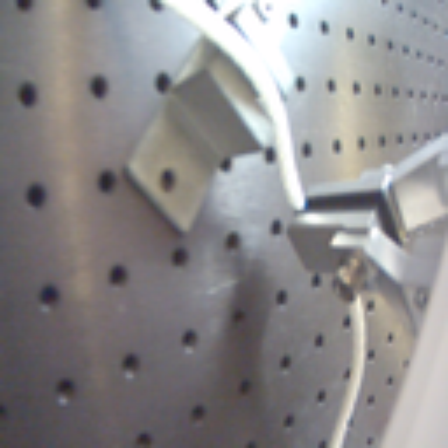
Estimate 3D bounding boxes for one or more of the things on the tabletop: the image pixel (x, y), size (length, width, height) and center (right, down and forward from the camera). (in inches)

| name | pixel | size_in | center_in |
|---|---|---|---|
| metal angle bracket | [211, 113] | [1.8, 1.2, 1.1] | [-0.2, -0.9, 4.9] |

